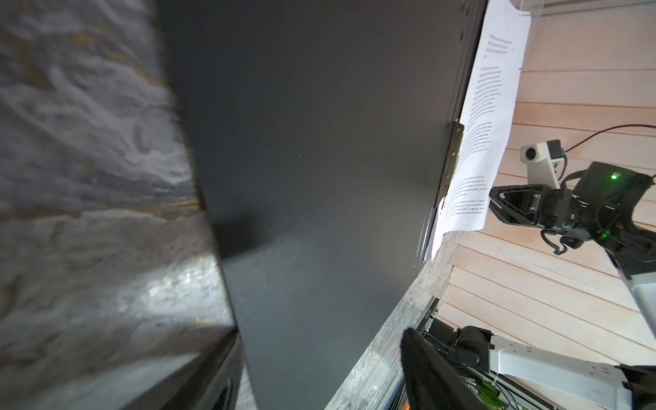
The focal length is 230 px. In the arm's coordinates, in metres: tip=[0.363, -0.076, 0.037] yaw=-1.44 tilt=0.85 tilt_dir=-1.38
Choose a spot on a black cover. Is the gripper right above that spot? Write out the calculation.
Black cover: pixel (322, 98)
Spot straight below the gripper: (279, 310)
Offset right in the picture ≈ 0.020 m
Offset up in the picture ≈ 0.086 m
Picture right, in the arm's axes = (cos(yaw), sin(yaw)) = (cos(-1.44), sin(-1.44)) = (0.130, -0.991)
Picture up, in the arm's axes = (-sin(yaw), cos(yaw)) = (0.991, 0.130)
Move = offset right × picture right + offset up × picture up = 0.020 × (0.130, -0.991) + 0.086 × (0.991, 0.130) = (0.088, -0.009) m
Target = tip + move = (0.363, -0.076) + (0.088, -0.009) = (0.451, -0.085) m
Length of the move = √(0.088² + (-0.009)²) = 0.088 m
Lined up (within 0.02 m)? 0.088 ≥ 0.02, so no
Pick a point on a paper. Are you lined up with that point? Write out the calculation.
Paper: pixel (488, 108)
Spot straight below the gripper: (279, 310)
Offset right in the picture ≈ 0.353 m
Offset up in the picture ≈ 0.078 m
Picture right, in the arm's axes = (cos(yaw), sin(yaw)) = (cos(-1.44), sin(-1.44)) = (0.130, -0.991)
Picture up, in the arm's axes = (-sin(yaw), cos(yaw)) = (0.991, 0.130)
Move = offset right × picture right + offset up × picture up = 0.353 × (0.130, -0.991) + 0.078 × (0.991, 0.130) = (0.123, -0.340) m
Target = tip + move = (0.363, -0.076) + (0.123, -0.340) = (0.486, -0.416) m
Length of the move = √(0.123² + (-0.340)²) = 0.362 m
Lined up (within 0.02 m)? 0.362 ≥ 0.02, so no
